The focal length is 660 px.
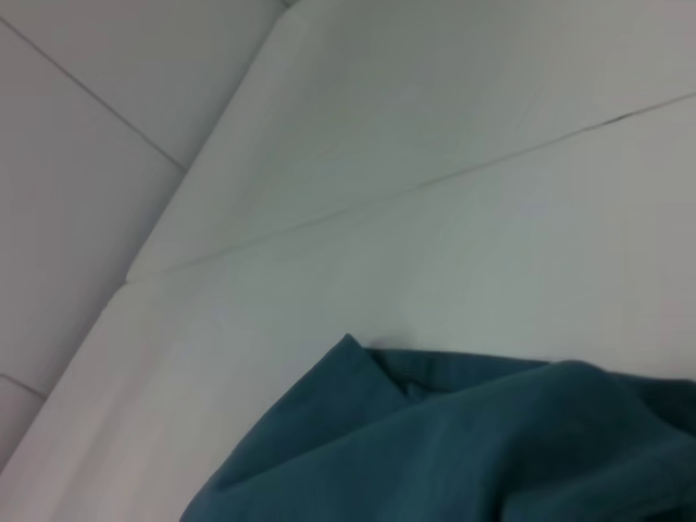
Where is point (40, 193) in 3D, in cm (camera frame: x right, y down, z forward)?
(-42.0, -9.6, 89.3)

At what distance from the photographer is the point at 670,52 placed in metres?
0.40

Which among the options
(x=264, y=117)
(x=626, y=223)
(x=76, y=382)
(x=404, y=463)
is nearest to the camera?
(x=404, y=463)

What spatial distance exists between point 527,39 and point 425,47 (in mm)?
157

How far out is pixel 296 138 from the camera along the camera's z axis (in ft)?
2.54

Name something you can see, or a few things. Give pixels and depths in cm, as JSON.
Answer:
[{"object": "shirt", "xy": [435, 446], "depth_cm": 26.3}]

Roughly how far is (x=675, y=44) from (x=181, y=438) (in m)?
0.45

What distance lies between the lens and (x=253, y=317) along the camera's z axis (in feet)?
1.88

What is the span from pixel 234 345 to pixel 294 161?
250 mm

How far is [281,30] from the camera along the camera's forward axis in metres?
1.14

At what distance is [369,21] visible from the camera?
84.5cm

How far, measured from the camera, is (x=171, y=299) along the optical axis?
0.74 meters

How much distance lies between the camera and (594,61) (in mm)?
452

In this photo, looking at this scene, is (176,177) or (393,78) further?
(176,177)

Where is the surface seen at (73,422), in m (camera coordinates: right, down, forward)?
(-0.305, 0.172, 0.723)

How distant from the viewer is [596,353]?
0.31m

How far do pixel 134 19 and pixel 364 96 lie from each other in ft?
1.63

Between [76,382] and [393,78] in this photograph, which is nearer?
[393,78]
